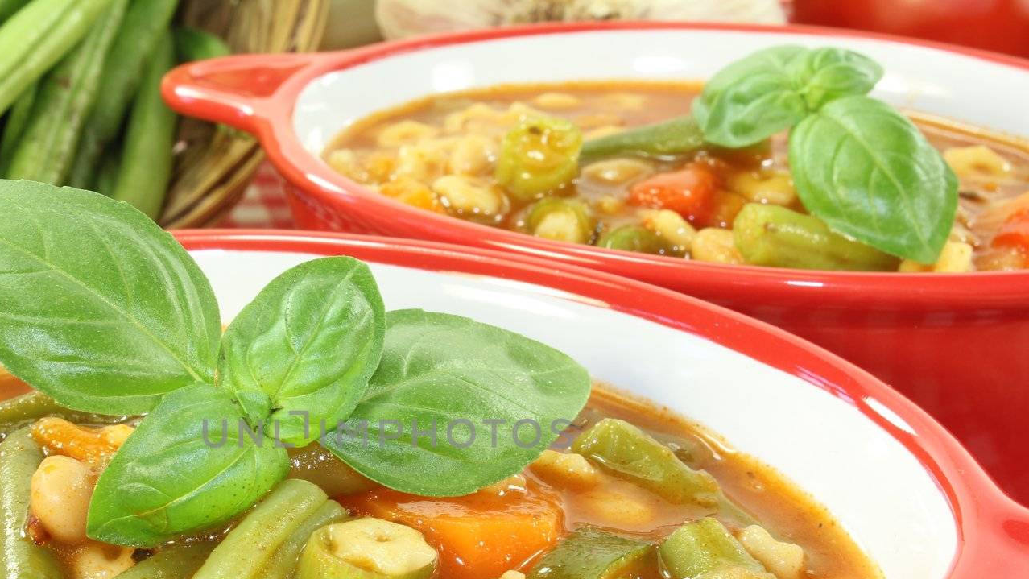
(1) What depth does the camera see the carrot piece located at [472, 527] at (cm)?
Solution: The depth is 25.7 centimetres.
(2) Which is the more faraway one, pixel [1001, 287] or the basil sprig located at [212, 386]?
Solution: Pixel [1001, 287].
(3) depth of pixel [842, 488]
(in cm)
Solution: Depth: 27.2 centimetres.
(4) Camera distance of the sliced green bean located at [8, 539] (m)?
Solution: Depth: 0.255 metres.
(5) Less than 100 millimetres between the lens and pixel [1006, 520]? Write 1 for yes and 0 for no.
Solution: 0
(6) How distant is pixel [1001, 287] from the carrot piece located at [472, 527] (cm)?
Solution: Around 9.0 centimetres.
